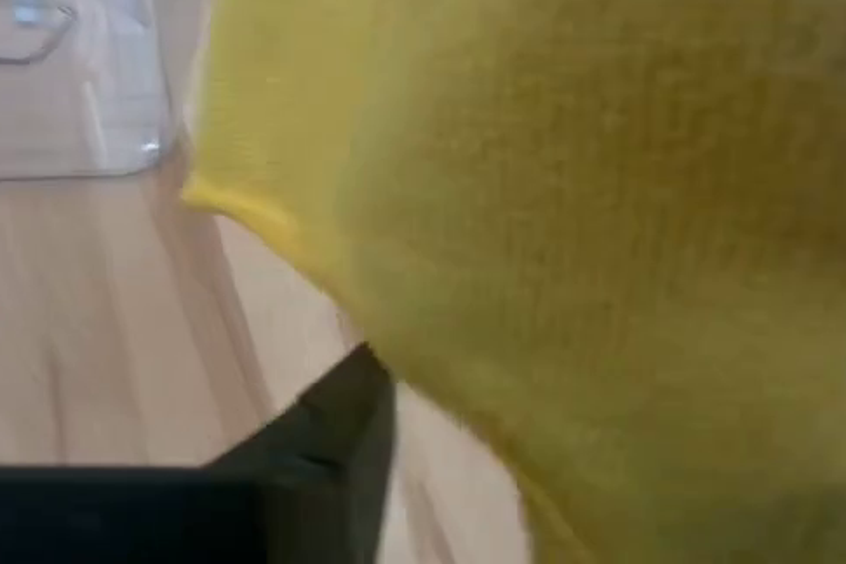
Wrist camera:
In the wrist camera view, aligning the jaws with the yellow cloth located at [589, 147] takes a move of 8 mm to the right and 45 mm up.
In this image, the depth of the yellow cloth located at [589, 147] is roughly 59 mm.
